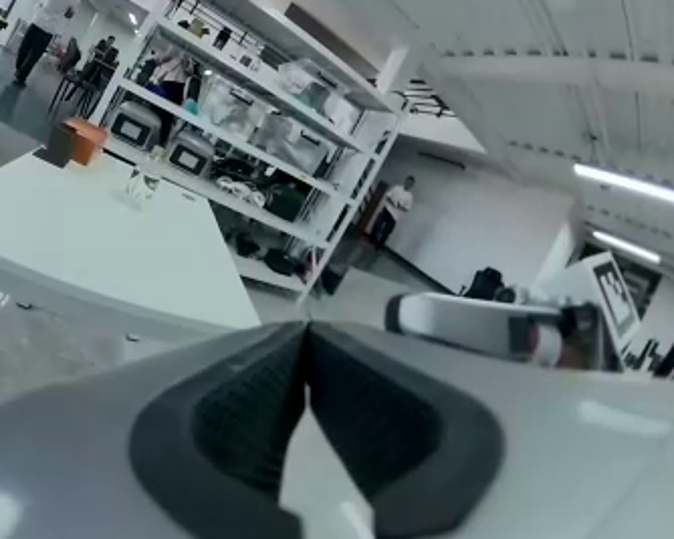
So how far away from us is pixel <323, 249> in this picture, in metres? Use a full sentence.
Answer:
The range from the camera to pixel <323, 249> is 2.710 m.
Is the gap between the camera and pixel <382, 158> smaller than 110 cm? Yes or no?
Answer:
No
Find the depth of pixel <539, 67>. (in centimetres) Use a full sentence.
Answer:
The camera is separated from pixel <539, 67> by 193.8 cm.
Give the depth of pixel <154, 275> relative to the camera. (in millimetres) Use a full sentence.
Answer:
Pixel <154, 275> is at a depth of 526 mm.
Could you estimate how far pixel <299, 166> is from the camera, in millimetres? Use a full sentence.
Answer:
Pixel <299, 166> sits 2089 mm from the camera.
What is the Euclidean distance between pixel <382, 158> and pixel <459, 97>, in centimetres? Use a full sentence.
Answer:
Taking depth into account, pixel <382, 158> and pixel <459, 97> are 175.6 cm apart.
